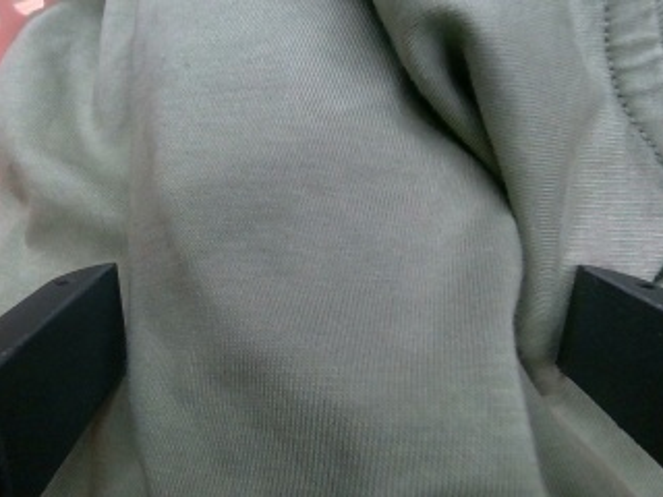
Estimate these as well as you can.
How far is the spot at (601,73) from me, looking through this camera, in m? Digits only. 0.089
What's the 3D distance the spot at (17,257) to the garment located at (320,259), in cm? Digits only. 7.2
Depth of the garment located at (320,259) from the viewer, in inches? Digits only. 2.9
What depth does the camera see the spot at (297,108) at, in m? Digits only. 0.079
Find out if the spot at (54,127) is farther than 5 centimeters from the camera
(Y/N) Y
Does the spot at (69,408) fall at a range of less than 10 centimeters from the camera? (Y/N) Y
